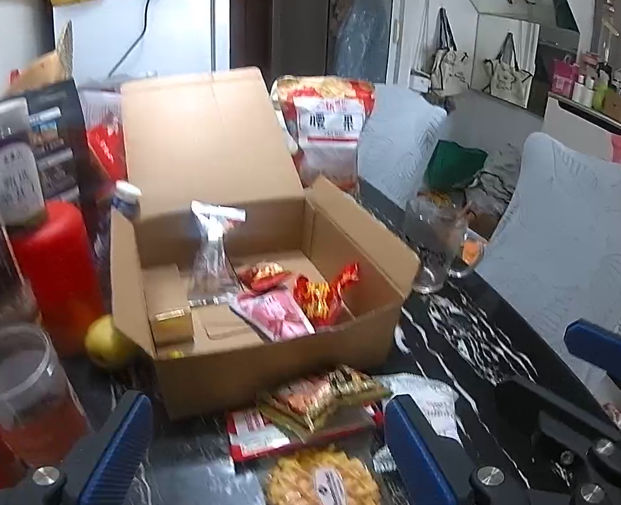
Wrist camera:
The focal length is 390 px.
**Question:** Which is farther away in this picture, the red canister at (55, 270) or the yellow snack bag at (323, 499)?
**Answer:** The red canister

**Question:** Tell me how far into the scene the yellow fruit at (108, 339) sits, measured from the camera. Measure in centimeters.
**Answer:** Around 32.8 cm

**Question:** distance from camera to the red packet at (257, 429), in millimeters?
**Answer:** Around 304 mm

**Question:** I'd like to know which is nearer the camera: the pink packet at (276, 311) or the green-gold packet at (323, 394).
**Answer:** The green-gold packet

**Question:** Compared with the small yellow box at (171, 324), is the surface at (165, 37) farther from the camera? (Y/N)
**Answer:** Y

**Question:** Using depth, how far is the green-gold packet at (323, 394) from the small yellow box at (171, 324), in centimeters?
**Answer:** Around 18.0 cm

